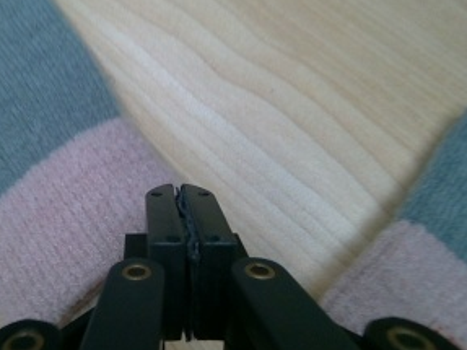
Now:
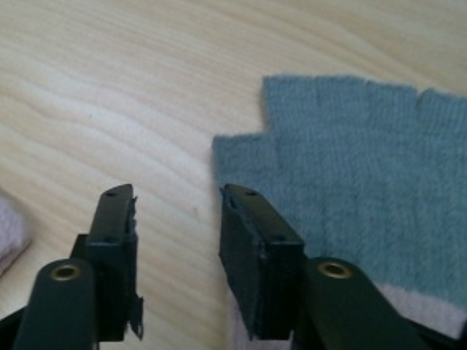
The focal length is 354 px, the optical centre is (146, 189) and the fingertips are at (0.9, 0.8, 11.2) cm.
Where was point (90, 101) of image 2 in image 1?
[275, 72]
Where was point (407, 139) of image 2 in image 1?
out of view
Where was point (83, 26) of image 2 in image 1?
out of view
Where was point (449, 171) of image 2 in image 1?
out of view
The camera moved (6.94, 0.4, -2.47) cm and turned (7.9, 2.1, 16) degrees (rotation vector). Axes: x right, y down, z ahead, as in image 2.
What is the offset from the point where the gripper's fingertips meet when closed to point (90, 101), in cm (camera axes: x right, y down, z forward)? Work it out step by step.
Match in image 1: (275, 72)
Lens distortion: small
Without the rotation = (275, 72) rotated by (-7.9, -2.1, -16) degrees = (227, 97)
Parallax in x = 227 - 90 = 137 px
Pixels from centre = 227 - 146 = 81 px
Depth = (focal length × move right - pixels from centre × move ahead) / parallax = (354 × 6.94 - 81 × (-2.47)) / 137 = (2456.76 - (-200.07)) / 137 = 2656.83 / 137 = 19.4 cm
Right of the camera = (x - centre x) × depth / focal length = (90 - 146) × 19.4 / 354 = -3.1 cm
Down from the camera = (y - centre y) × depth / focal length = (101 - 189) × 19.4 / 354 = -4.8 cm
From the fingertips = (right, down, depth) - fingertips = (-3.1, -4.8, 19.4) - (0.9, 0.8, 11.2) = (-4.0, -5.6, 8.2) cm
Would the fingertips close on that exact spot? no
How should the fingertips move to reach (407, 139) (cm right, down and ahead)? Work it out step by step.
Match in image 1: out of view, so can't triangulate
Depth by eye ≈ 16.1 cm
Right of the camera = (x - centre x) × depth / focal length = (407 - 146) × 16.1 / 354 = 11.9 cm
Down from the camera = (y - centre y) × depth / focal length = (139 - 189) × 16.1 / 354 = -2.3 cm
From the fingertips = (right, down, depth) - fingertips = (11.9, -2.3, 16.1) - (0.9, 0.8, 11.2) = (11.0, -3.1, 4.9) cm
Would the fingertips close on that exact spot? no
